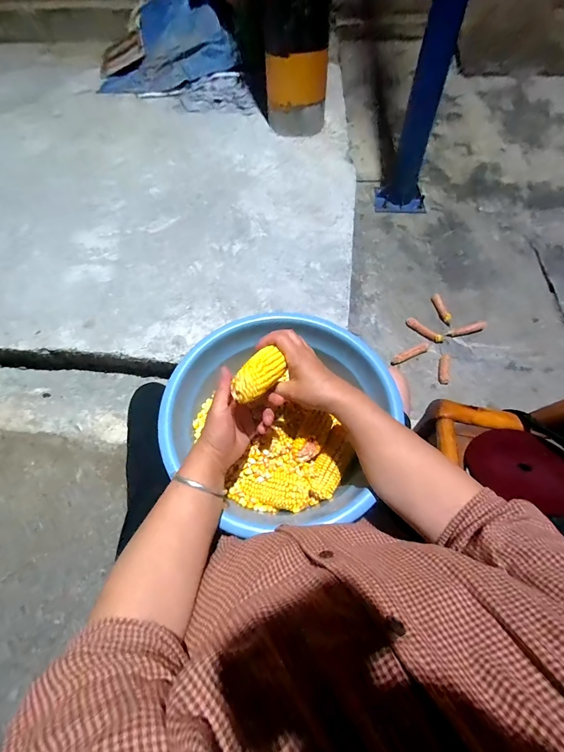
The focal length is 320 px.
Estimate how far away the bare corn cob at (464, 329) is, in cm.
128.1
